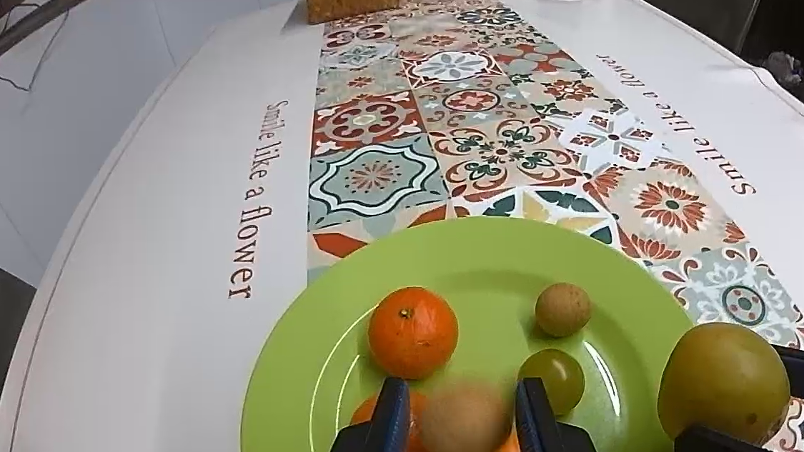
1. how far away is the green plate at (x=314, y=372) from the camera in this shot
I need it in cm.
19.9
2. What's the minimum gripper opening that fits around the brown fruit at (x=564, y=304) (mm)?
28
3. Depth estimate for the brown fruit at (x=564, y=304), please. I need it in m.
0.204
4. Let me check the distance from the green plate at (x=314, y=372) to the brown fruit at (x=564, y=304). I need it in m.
0.123
